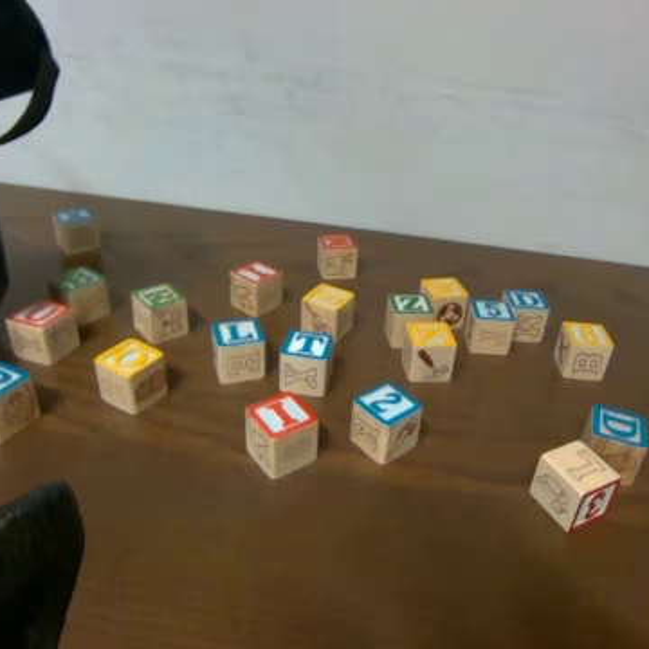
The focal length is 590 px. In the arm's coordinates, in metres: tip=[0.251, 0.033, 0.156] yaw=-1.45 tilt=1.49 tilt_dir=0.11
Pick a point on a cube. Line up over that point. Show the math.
Cube: at (577, 480)
Going straight down, the gripper lands: below the image
Gap right in the image: about 0.113 m
Gap up in the image: about 0.154 m
Image right, in the arm's axes = (cos(yaw), sin(yaw)) = (cos(-1.45), sin(-1.45)) = (0.121, -0.993)
Image up, in the arm's axes = (-sin(yaw), cos(yaw)) = (0.993, 0.121)
Move = gap right * image right + gap up * image up = 0.113 * (0.121, -0.993) + 0.154 * (0.993, 0.121) = (0.167, -0.094) m
Goal = tip + move = (0.251, 0.033) + (0.167, -0.094) = (0.418, -0.061) m
Distance to move = sqrt(0.167^2 + (-0.094)^2) = 0.192 m
Lined up before moving (within 0.02 m)? 0.192 >= 0.02, so no
